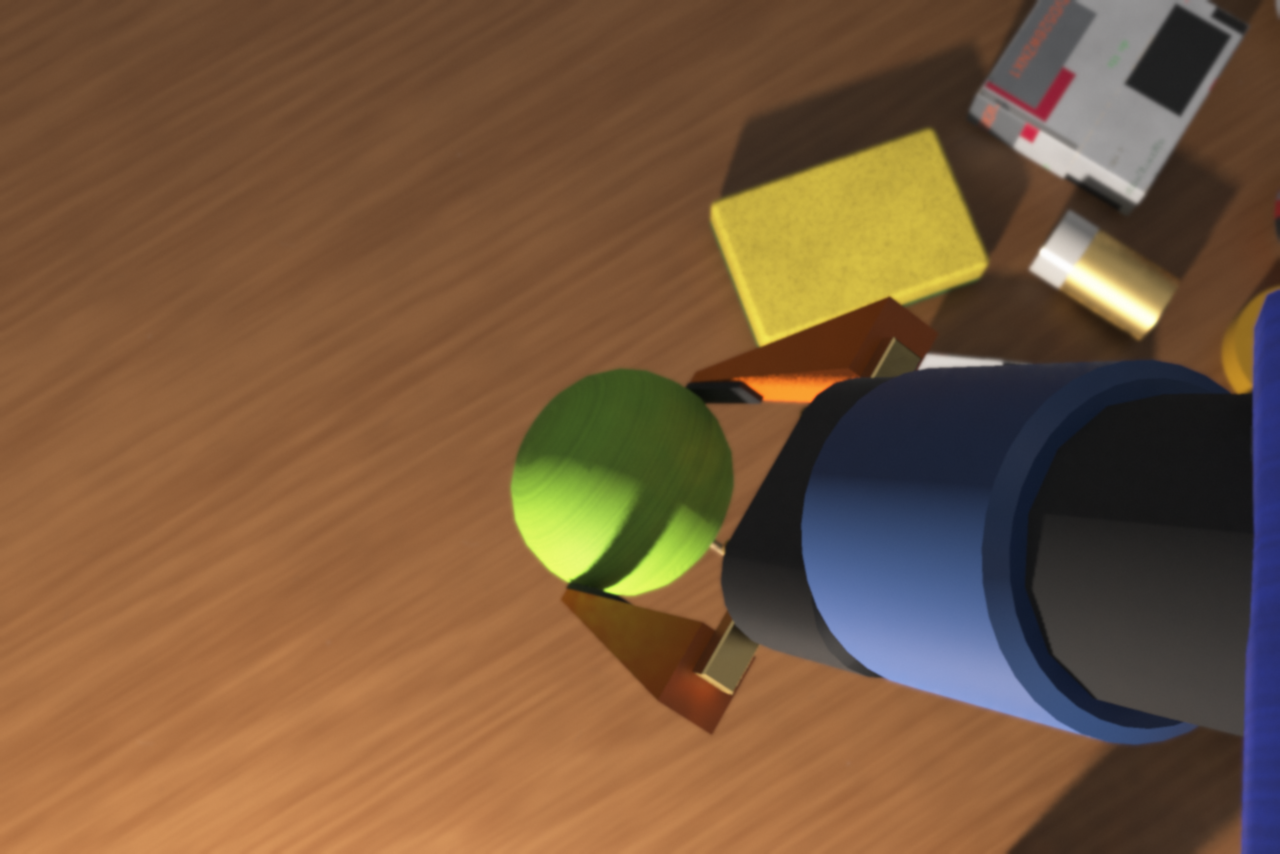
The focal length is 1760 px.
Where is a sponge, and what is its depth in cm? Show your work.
Location: (848, 236)
Edges: (732, 280), (963, 200)
Size in pixels = √((963 − 732)² + (280 − 200)²) = 244 px
True size ≈ 11.4 cm
Depth = focal length × true size ÷ size in pixels = 1760 × 11.4 ÷ 244 = 82.2 cm
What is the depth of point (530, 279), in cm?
84.3
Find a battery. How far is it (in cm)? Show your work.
Location: (1105, 275)
Edges: (1049, 239), (1162, 312)
Size in pixels = √((1162 − 1049)² + (312 − 239)²) = 135 px
True size ≈ 6.1 cm
Depth = focal length × true size ÷ size in pixels = 1760 × 6.1 ÷ 135 = 79.5 cm
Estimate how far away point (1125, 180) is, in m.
0.818
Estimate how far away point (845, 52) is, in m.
0.866
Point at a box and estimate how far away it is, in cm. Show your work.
Location: (1106, 88)
Edges: (1025, 21), (1188, 123)
Size in pixels = √((1188 − 1025)² + (123 − 21)²) = 192 px
True size ≈ 9.0 cm
Depth = focal length × true size ÷ size in pixels = 1760 × 9.0 ÷ 192 = 82.5 cm
